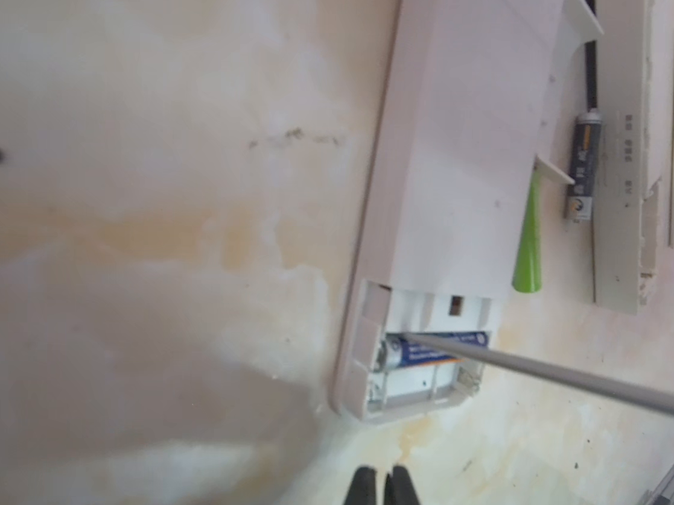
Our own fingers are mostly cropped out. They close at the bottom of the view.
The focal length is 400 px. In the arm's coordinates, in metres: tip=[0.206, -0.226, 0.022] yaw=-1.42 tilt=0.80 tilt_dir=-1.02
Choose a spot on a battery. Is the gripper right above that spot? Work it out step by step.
Battery: at (400, 354)
Going straight down, the gripper lands at: (332, 458)
Error right in the picture ≈ 0.012 m
Error up in the picture ≈ 0.027 m
Picture right, in the arm's axes = (cos(yaw), sin(yaw)) = (cos(-1.42), sin(-1.42)) = (0.150, -0.989)
Picture up, in the arm's axes = (-sin(yaw), cos(yaw)) = (0.989, 0.150)
Move = error right · picture right + error up · picture up = 0.012 · (0.150, -0.989) + 0.027 · (0.989, 0.150) = (0.029, -0.008) m
Goal = tip + move = (0.206, -0.226) + (0.029, -0.008) = (0.235, -0.234) m
Length of the move = √(0.029² + (-0.008)²) = 0.030 m
Lined up (within 0.02 m)? 0.030 ≥ 0.02, so no
